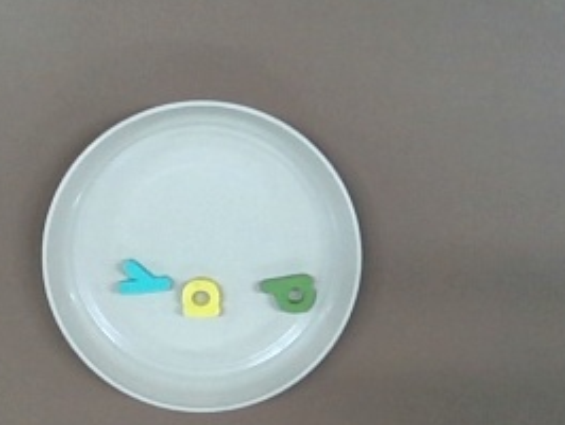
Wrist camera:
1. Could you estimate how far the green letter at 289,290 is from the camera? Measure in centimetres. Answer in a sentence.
The green letter at 289,290 appears at a camera distance of 53.0cm.
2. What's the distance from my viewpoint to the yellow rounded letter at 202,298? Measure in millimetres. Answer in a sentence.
Along the camera's viewing axis, the yellow rounded letter at 202,298 is 530mm out.
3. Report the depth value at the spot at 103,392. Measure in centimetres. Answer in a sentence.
The camera is separated from the spot at 103,392 by 54.1cm.
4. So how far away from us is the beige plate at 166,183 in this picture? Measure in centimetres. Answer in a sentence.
The z-distance from the camera to the beige plate at 166,183 is 51.6cm.
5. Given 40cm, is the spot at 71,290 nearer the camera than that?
No
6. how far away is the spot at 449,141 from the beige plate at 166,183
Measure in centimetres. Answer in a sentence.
The spot at 449,141 lies at a distance from the beige plate at 166,183 of about 17.9cm.
